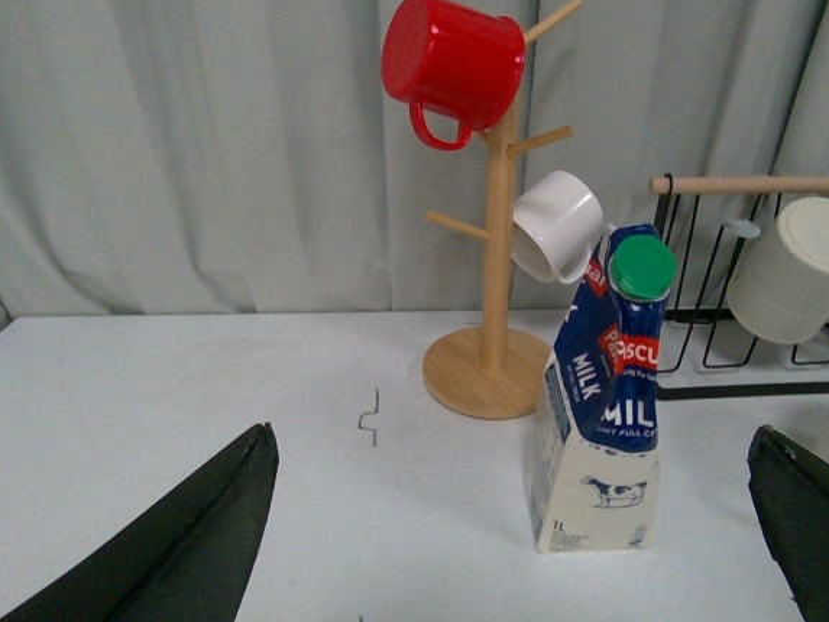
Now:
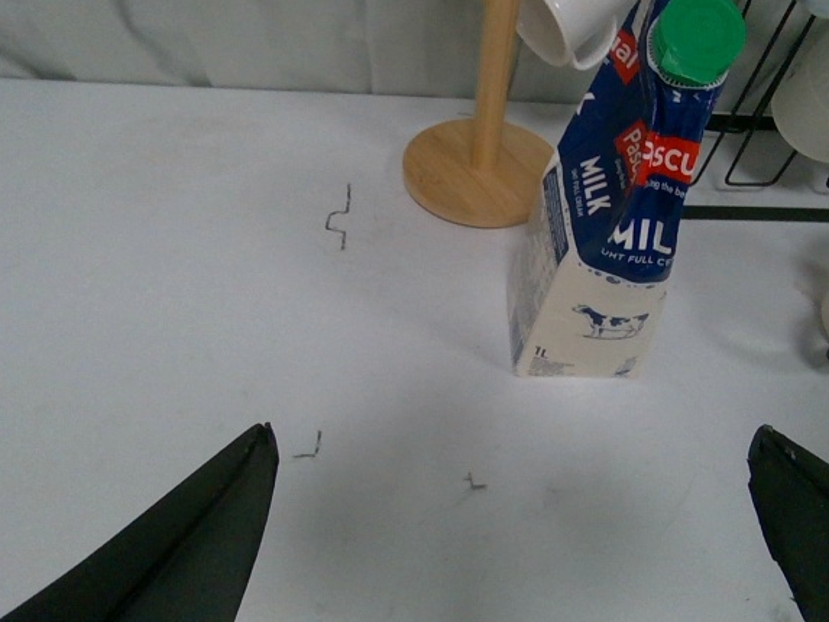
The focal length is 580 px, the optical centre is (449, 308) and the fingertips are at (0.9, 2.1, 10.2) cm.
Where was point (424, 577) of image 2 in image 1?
out of view
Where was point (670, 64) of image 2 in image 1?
[626, 286]
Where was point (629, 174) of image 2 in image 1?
[612, 365]
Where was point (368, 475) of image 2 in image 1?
out of view
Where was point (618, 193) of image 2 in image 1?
[605, 380]
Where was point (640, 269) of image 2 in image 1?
[631, 441]
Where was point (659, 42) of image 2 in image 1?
[616, 272]
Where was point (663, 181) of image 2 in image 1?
[637, 369]
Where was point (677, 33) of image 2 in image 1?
[628, 266]
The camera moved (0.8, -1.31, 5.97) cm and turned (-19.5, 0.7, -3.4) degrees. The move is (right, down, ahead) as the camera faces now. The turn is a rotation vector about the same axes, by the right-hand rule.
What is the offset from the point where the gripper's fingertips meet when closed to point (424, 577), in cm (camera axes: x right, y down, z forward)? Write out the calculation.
Match in image 1: out of view, so can't triangulate
Estimated depth ≈ 26.8 cm
Right of the camera ≈ -1.2 cm
Down from the camera ≈ 12.6 cm
Offset = (right, down, depth) - fingertips = (-1.2, 12.6, 26.8) - (0.9, 2.1, 10.2) = (-2.1, 10.5, 16.6) cm
Between the fingers? no
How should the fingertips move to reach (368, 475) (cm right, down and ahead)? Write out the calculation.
Match in image 1: out of view, so can't triangulate
Estimated depth ≈ 29.9 cm
Right of the camera = (x - centre x) * depth / focal length = (368 - 449) * 29.9 / 580 = -4.2 cm
Down from the camera = (y - centre y) * depth / focal length = (475 - 308) * 29.9 / 580 = 8.6 cm
Offset = (right, down, depth) - fingertips = (-4.2, 8.6, 29.9) - (0.9, 2.1, 10.2) = (-5.1, 6.5, 19.7) cm
Between the fingers? no
